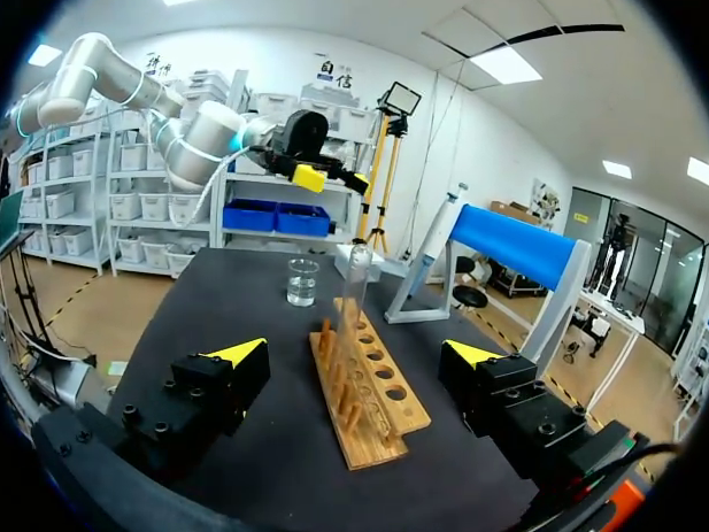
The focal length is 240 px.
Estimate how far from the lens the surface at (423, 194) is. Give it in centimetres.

around 266.6 cm

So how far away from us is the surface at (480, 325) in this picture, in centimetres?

around 205.5 cm

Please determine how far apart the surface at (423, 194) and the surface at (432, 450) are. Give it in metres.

around 2.757 m

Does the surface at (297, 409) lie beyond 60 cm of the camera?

no

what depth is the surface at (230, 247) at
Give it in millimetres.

around 1905 mm

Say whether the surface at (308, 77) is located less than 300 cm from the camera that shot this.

yes

